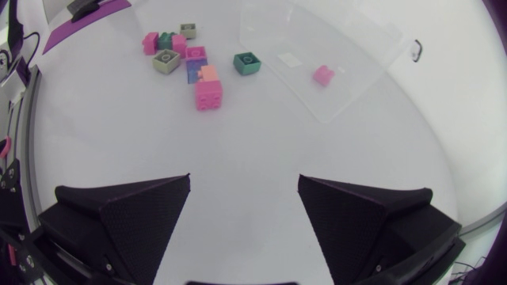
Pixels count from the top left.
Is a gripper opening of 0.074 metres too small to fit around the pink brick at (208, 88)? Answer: Nope.
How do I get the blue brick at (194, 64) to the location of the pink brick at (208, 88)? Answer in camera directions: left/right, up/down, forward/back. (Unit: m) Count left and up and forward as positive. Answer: -0.031, -0.046, -0.035
